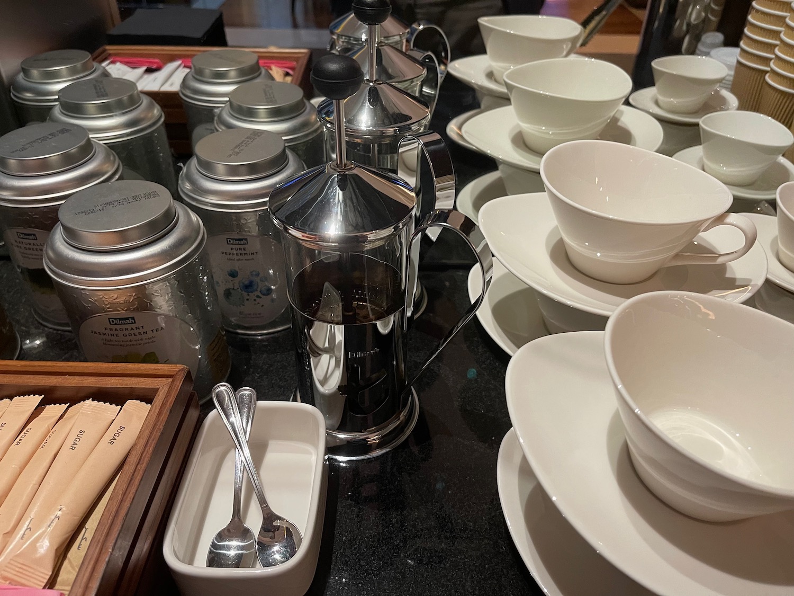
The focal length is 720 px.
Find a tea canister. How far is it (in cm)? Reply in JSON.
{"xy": [137, 281], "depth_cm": 35.2}
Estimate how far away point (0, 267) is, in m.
0.515
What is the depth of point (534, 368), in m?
0.329
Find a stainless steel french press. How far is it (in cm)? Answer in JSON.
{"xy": [361, 281], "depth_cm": 36.9}
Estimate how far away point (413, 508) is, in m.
0.372
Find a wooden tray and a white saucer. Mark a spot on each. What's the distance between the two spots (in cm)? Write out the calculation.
Wooden tray: pixel (190, 52), depth ~ 69.9 cm
White saucer: pixel (565, 284), depth ~ 38.9 cm
Difference in the image plane ~ 37.3 cm
Depth difference = 69.9 - 38.9 = 31.0 cm
Distance = sqrt(difference in the image plane**2 + depth difference**2) = sqrt(37.3**2 + 31.0**2) = 48.5 cm
